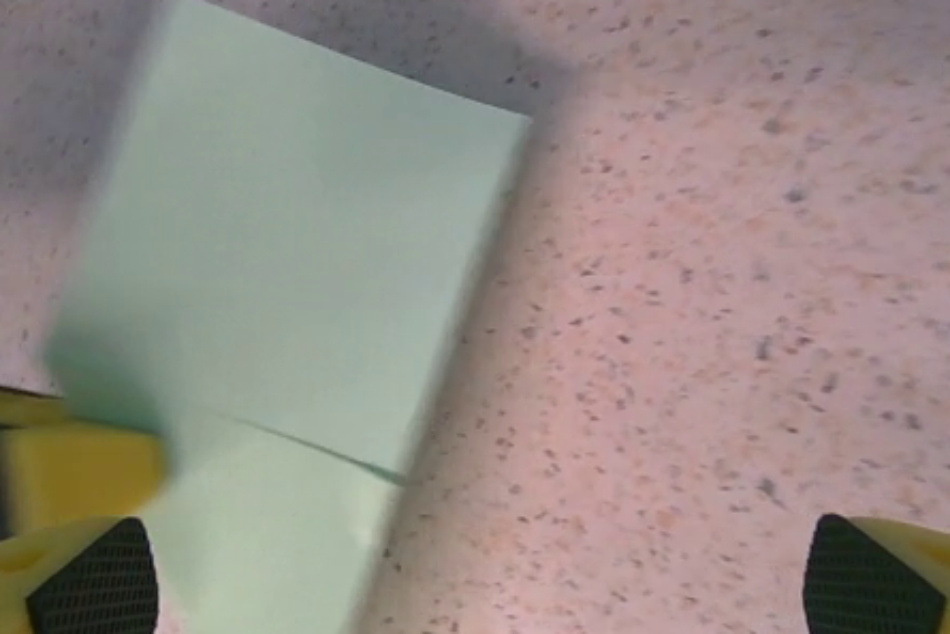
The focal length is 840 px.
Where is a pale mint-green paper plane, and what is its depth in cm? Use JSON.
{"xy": [291, 225], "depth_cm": 20.9}
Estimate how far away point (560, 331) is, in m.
0.224
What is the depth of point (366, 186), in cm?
20.8
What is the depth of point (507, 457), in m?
0.232
